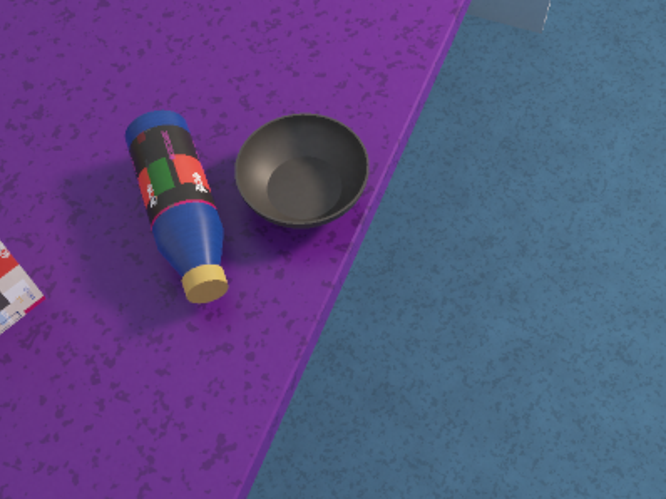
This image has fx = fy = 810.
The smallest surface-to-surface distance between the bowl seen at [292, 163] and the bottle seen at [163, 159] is 2.0 centimetres.
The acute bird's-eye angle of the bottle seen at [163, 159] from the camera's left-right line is 70 degrees.
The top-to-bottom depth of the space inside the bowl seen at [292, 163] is 2.7 centimetres.
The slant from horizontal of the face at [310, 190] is 0 degrees.
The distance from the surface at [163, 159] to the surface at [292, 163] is 10.4 centimetres.
